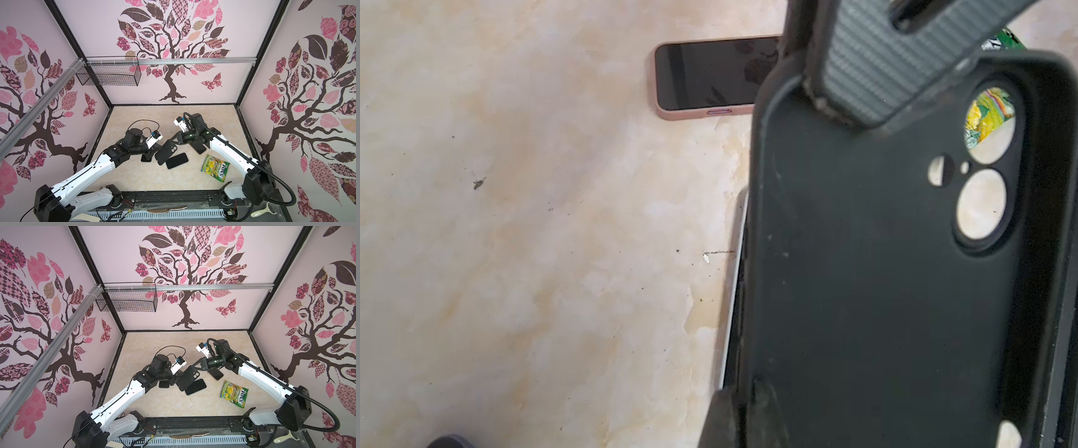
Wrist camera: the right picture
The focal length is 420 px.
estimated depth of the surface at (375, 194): 12.5 in
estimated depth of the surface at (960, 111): 3.6 in
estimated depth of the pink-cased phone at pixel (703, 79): 13.7 in
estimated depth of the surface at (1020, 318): 4.5 in
